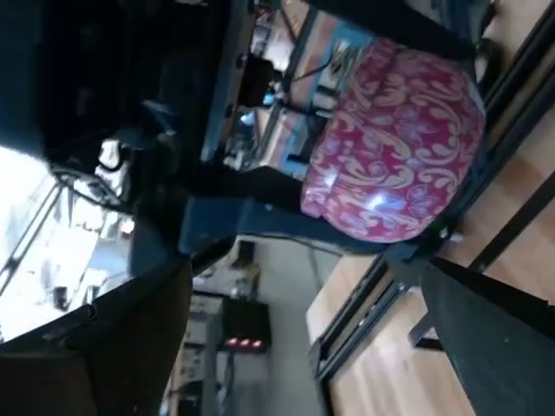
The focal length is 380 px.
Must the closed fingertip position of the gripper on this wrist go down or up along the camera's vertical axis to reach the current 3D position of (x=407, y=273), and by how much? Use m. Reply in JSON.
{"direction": "down", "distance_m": 0.078}

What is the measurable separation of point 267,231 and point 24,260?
14.667 ft

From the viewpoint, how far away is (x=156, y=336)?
7.2 centimetres

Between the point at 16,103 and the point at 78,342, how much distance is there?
0.080 meters

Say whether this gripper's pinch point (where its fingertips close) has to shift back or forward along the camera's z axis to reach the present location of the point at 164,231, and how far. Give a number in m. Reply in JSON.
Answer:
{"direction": "forward", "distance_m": 0.051}

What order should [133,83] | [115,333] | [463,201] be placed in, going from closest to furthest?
[115,333]
[133,83]
[463,201]

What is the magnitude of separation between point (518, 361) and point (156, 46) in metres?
0.143

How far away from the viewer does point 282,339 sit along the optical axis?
354.7 cm

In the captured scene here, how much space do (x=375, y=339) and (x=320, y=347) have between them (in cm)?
17.3

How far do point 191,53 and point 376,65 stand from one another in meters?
0.071

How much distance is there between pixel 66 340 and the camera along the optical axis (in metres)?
0.062

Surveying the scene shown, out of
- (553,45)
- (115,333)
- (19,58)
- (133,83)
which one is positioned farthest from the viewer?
(553,45)

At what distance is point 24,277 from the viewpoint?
3752 millimetres

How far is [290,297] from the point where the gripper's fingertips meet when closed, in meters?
3.596

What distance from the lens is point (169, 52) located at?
13.9 centimetres

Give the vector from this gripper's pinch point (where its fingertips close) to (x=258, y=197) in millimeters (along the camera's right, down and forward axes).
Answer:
(-20, -24, 45)

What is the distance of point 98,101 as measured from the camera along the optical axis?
13.1cm

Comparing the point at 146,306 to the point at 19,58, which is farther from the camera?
the point at 19,58

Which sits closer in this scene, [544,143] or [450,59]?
[450,59]

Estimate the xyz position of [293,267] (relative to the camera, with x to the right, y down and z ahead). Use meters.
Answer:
(0.157, 0.593, 3.729)

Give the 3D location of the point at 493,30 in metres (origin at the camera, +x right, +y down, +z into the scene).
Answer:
(0.288, -0.237, 0.491)

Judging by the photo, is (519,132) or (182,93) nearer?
(182,93)

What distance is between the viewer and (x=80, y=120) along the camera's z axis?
0.125 metres

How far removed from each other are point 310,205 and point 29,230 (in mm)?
4596

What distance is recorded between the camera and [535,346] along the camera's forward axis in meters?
0.064

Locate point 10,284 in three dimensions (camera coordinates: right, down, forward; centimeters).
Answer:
(-260.9, 75.4, 367.3)

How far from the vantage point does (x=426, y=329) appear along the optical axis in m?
0.527
